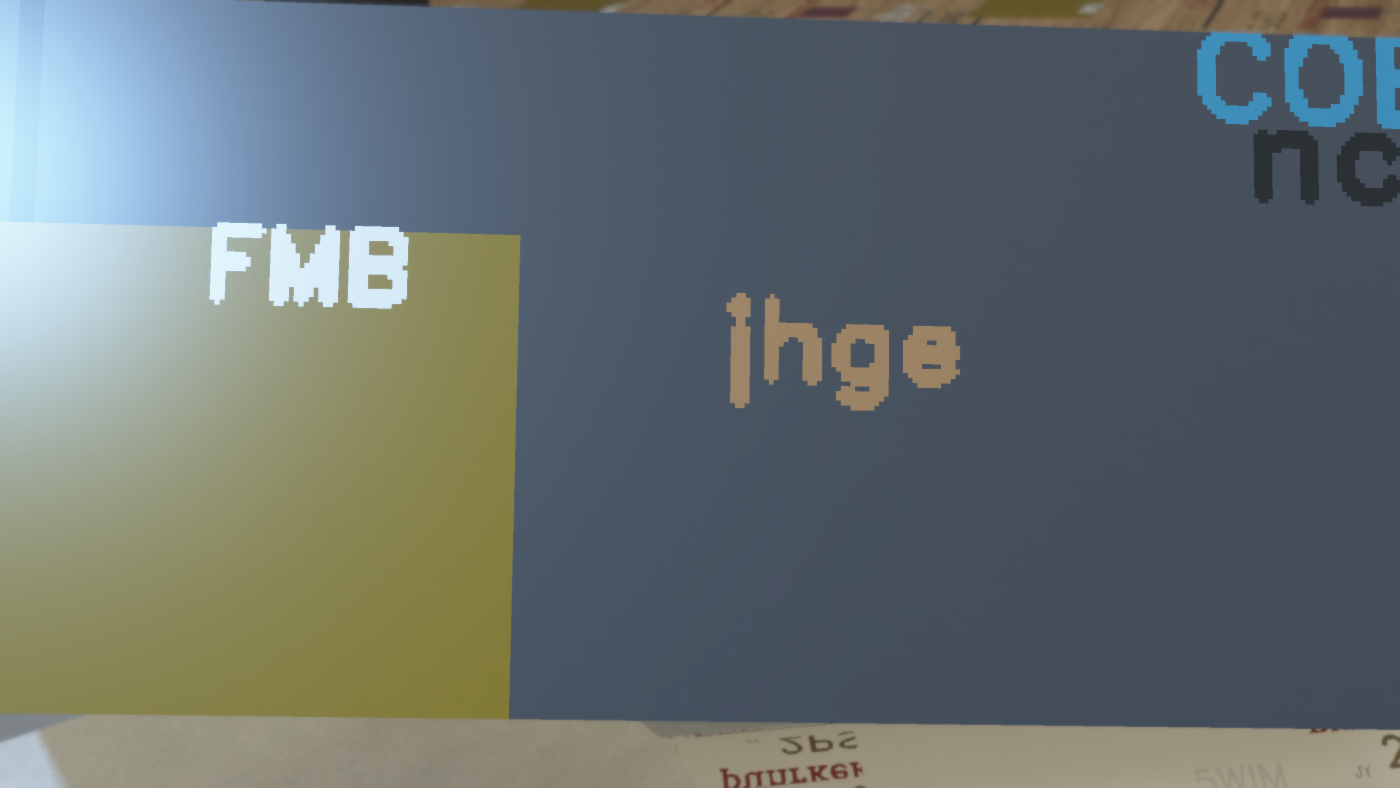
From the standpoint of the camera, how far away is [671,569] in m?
0.171

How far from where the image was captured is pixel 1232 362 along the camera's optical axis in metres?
0.175

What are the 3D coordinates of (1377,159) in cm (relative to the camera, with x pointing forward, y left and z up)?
(17.8, -5.6, 1.9)

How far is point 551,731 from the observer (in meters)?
0.311

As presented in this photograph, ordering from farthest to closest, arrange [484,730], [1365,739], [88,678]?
[484,730], [1365,739], [88,678]

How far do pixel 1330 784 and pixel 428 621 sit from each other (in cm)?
16.5

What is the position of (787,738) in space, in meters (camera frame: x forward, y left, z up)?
(0.307, -0.012, -0.049)

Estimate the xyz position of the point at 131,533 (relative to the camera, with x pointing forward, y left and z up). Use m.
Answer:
(0.168, 0.044, -0.011)

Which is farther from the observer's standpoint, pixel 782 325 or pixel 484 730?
pixel 484 730

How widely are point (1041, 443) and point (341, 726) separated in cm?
18.1

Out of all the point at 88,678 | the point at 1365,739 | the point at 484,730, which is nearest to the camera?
the point at 88,678

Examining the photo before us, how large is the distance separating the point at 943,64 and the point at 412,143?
0.143 ft

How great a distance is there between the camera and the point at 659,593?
6.71 inches

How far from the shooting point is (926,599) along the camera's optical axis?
0.172 m

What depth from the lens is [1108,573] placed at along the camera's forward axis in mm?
173

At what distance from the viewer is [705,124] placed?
0.175 meters

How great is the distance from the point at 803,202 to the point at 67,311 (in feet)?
0.193

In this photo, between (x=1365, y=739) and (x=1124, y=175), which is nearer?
(x=1124, y=175)

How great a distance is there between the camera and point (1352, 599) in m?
0.174

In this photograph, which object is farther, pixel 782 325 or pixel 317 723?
pixel 317 723

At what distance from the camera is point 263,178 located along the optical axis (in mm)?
172
